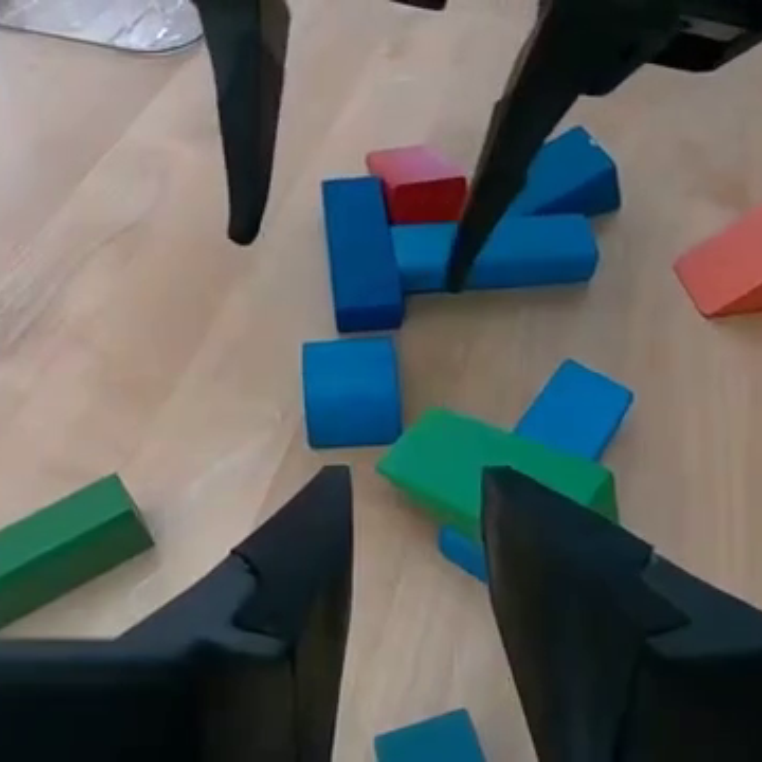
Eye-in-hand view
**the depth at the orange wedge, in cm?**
24.2 cm

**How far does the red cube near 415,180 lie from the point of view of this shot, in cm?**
26.4 cm

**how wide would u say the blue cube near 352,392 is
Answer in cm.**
3.0 cm

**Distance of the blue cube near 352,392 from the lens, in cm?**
21.7 cm

